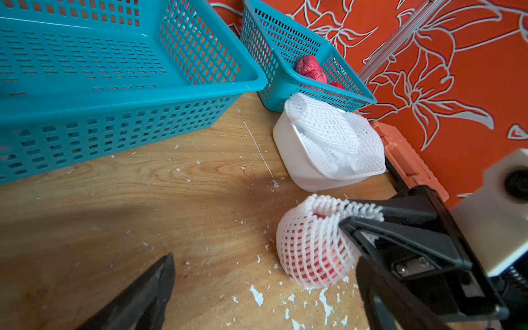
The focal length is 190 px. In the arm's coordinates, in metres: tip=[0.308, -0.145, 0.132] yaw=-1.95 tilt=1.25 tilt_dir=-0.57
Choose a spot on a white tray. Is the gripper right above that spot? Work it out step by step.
White tray: pixel (296, 160)
Where the gripper would land: (205, 296)
Offset right in the picture ~ 0.095 m
Offset up in the picture ~ 0.167 m
Picture right, in the arm's axes = (cos(yaw), sin(yaw)) = (cos(-1.95), sin(-1.95)) = (-0.370, -0.929)
Picture up, in the arm's axes = (-sin(yaw), cos(yaw)) = (0.929, -0.370)
Move = offset right * picture right + offset up * picture up = 0.095 * (-0.370, -0.929) + 0.167 * (0.929, -0.370) = (0.120, -0.150) m
New position = tip + move = (0.308, -0.145) + (0.120, -0.150) = (0.428, -0.295) m
Distance to move = sqrt(0.120**2 + (-0.150)**2) = 0.192 m
Lined up (within 0.02 m)? 0.192 >= 0.02, so no
